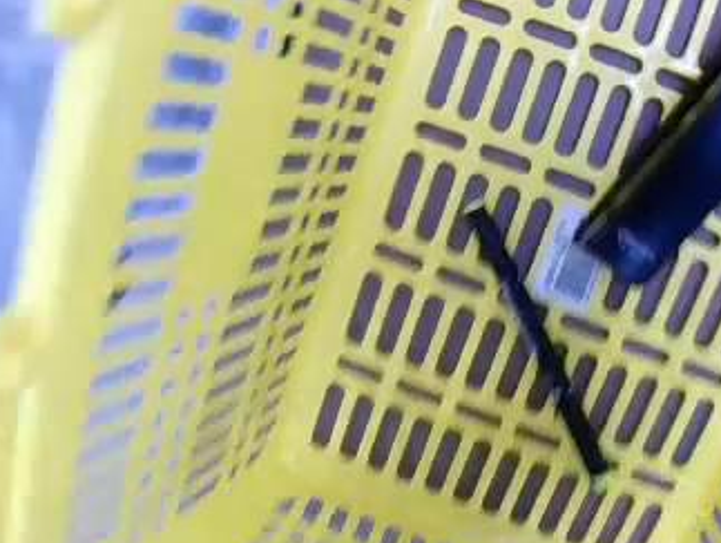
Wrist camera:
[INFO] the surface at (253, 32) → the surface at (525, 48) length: 14 centimeters
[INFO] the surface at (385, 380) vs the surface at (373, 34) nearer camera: the surface at (373, 34)
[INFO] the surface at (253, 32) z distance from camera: 21 centimeters
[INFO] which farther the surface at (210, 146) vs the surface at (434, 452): the surface at (434, 452)
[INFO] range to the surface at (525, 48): 31 centimeters
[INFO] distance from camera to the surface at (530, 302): 32 centimeters
